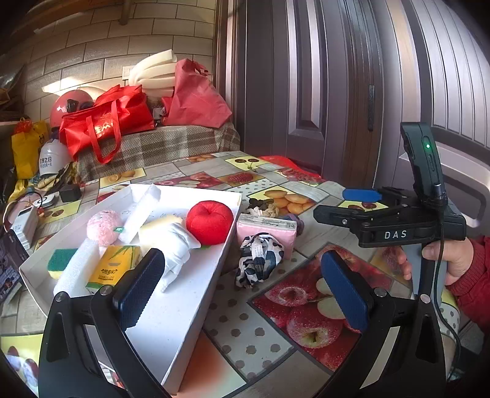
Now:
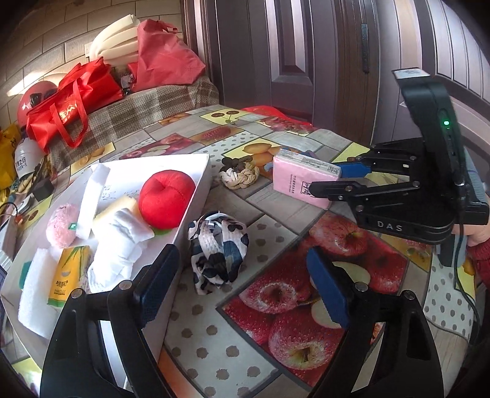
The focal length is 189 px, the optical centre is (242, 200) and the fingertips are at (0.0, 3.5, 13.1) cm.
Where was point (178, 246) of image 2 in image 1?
[223, 255]
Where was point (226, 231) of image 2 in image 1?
[271, 245]
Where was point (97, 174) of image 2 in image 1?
[153, 192]
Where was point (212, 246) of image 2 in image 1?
[259, 252]
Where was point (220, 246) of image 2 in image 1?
[264, 253]
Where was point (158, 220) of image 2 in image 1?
[206, 235]
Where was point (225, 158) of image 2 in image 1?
[251, 199]
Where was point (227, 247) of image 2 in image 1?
[269, 254]
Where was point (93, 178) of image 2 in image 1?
[150, 193]
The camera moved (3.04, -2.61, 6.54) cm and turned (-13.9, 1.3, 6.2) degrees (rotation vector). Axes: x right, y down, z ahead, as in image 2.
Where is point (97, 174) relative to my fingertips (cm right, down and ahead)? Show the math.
In image 1: (153, 192)
Lens distortion: too large to triangulate
Depth ≈ 16.4 cm
Right of the camera ≈ -16.2 cm
Down from the camera ≈ -2.9 cm
From the fingertips = (right, down, depth) - fingertips = (-16.2, -2.9, 16.4) - (0.0, 3.5, 13.1) = (-16.2, -6.4, 3.3) cm
If I closed now, would that point be between the fingertips? no
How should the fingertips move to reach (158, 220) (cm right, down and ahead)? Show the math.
In image 1: (206, 235)
Lens distortion: too large to triangulate
Depth ≈ 17.3 cm
Right of the camera ≈ -8.3 cm
Down from the camera ≈ 1.9 cm
From the fingertips = (right, down, depth) - fingertips = (-8.3, 1.9, 17.3) - (0.0, 3.5, 13.1) = (-8.3, -1.6, 4.2) cm
If I closed now, would that point be between the fingertips? no
